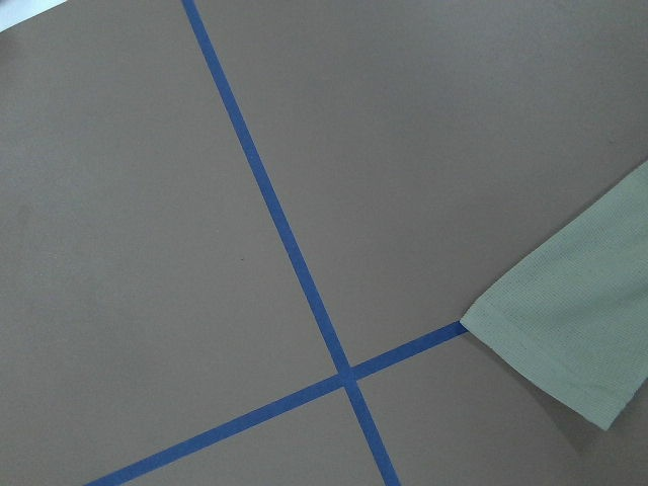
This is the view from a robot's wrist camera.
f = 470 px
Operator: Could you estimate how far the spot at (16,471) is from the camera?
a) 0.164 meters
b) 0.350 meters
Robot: b
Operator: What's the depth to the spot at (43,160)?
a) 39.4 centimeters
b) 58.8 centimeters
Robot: a
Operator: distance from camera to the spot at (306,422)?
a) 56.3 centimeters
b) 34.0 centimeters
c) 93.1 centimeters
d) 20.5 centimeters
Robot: b
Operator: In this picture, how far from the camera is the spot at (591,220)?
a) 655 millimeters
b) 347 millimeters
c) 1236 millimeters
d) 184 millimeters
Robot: b
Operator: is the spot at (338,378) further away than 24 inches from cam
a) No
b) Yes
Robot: a
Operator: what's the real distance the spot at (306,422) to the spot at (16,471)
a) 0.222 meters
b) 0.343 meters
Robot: a
